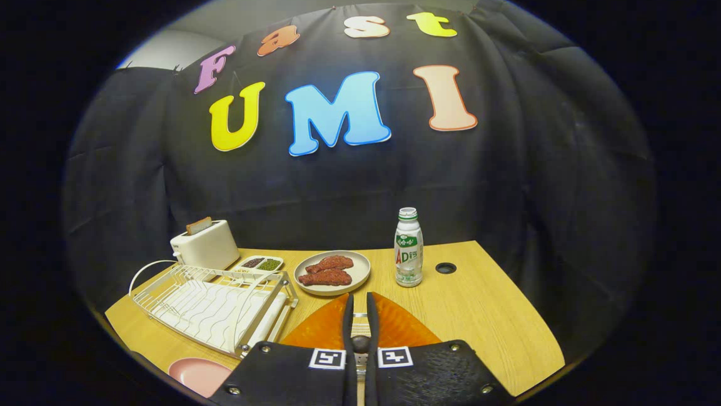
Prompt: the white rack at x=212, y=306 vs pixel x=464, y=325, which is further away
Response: white rack at x=212, y=306

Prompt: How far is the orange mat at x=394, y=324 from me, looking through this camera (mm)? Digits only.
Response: 89

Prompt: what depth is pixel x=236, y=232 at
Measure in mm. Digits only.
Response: 735

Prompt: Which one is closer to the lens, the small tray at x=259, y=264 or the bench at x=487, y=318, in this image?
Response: bench

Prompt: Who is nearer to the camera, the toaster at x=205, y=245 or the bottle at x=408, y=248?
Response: bottle

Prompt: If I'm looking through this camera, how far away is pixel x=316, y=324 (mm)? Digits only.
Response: 90

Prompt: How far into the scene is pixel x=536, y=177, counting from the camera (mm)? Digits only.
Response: 495

